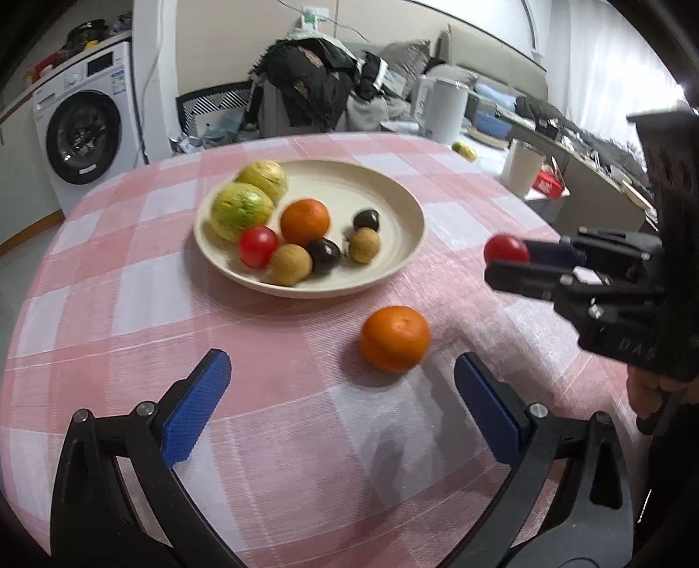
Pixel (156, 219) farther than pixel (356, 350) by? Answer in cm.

7.8 cm

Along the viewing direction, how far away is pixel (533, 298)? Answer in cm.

11.5 cm

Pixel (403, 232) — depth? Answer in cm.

23.7 cm

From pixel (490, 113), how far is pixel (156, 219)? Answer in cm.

184.2 cm

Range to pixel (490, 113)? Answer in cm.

130.0 cm

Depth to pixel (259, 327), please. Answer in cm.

16.7 cm

